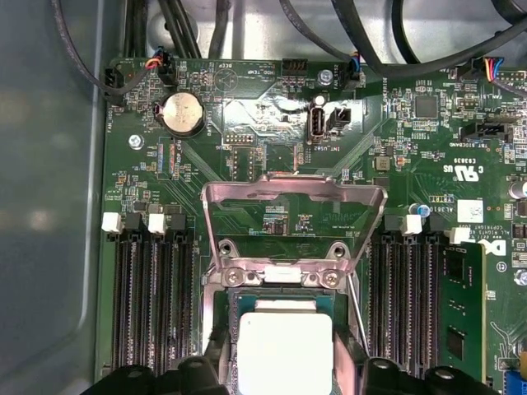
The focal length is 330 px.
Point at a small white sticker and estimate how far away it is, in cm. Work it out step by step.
Location: (469, 209)
Edges: (457, 211), (482, 211)
Size in the image = 482 - 457 = 25 px
True size ≈ 1.3 cm
Distance from the camera = focal length × true size / size in the image = 330 × 1.3 / 25 = 17.2 cm
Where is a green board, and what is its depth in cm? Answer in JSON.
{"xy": [251, 137], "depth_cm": 16.5}
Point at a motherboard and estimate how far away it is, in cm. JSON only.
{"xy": [438, 139], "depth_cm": 16.6}
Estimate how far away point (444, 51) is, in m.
0.181
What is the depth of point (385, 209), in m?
0.164
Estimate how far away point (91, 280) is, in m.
0.156
